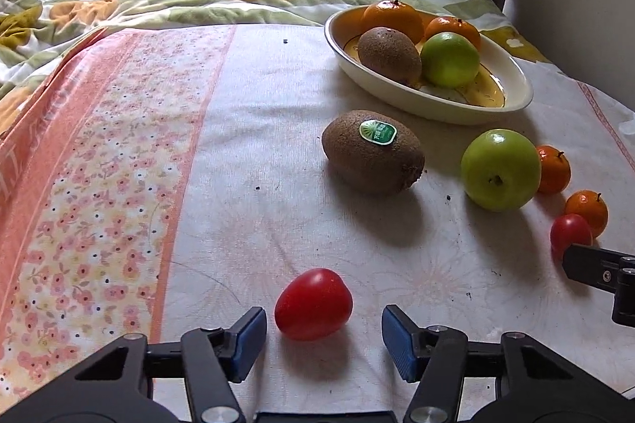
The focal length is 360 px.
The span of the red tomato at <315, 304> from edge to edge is 3.5 cm.
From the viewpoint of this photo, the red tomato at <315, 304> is 14.8 cm away.
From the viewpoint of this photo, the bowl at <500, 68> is 30.8 cm away.
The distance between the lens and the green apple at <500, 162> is 18.9 cm.
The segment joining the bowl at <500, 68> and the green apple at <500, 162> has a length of 19.4 cm.
